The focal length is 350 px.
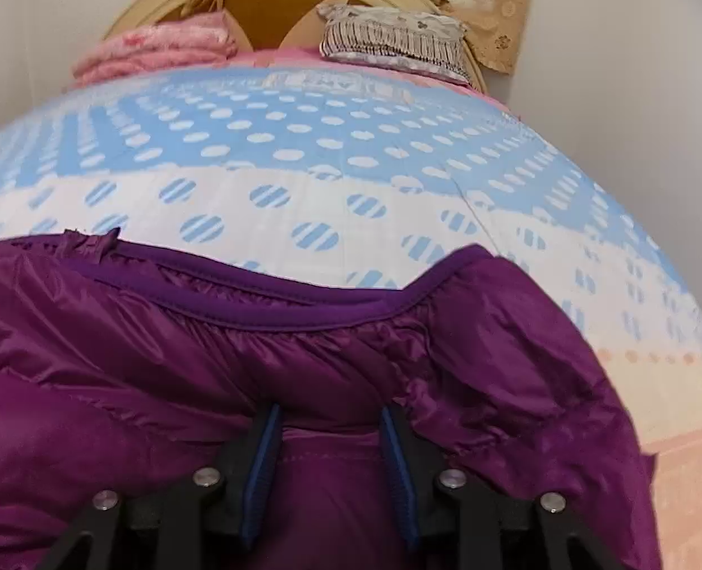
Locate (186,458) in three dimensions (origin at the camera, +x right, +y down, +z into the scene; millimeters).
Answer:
(-56, 58, 97)

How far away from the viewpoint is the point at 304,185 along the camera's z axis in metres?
0.26

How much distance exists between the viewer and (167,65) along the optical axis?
0.81 meters

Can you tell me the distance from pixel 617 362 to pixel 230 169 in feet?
1.06

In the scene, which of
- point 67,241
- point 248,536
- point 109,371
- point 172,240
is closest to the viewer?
point 248,536

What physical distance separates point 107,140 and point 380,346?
16.41 inches

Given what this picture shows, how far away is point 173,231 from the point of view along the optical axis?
0.645ft

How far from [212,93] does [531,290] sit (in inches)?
22.38

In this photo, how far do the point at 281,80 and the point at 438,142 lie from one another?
397 mm

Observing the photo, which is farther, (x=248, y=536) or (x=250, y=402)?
(x=250, y=402)

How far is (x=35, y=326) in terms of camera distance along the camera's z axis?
9.7 cm

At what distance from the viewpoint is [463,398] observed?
0.12 m

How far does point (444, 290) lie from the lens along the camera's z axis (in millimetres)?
142

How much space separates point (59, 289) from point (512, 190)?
1.252 ft

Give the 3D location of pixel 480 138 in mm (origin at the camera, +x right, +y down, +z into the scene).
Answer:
(202, -232, 474)

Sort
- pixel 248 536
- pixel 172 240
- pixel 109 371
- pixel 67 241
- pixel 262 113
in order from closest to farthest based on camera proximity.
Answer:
pixel 248 536 < pixel 109 371 < pixel 67 241 < pixel 172 240 < pixel 262 113

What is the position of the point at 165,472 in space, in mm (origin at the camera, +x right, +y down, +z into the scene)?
(-61, 61, 90)

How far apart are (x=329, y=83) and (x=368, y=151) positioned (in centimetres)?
40.2

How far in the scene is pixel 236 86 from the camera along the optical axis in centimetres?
53.4

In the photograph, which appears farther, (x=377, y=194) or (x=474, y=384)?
(x=377, y=194)

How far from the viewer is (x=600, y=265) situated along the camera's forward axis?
25.3 centimetres

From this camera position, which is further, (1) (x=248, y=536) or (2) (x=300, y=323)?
(2) (x=300, y=323)

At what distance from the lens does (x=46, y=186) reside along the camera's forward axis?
0.750 feet
